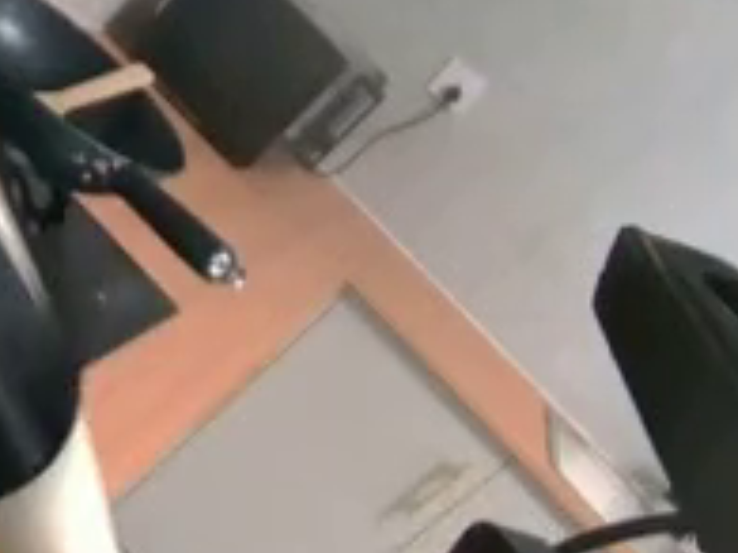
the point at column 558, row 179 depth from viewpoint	184 centimeters
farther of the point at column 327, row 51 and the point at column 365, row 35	the point at column 365, row 35
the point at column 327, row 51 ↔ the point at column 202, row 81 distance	17 centimeters
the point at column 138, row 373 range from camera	97 centimeters
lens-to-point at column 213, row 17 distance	161 centimeters
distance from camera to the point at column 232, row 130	160 centimeters
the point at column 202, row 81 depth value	161 centimeters
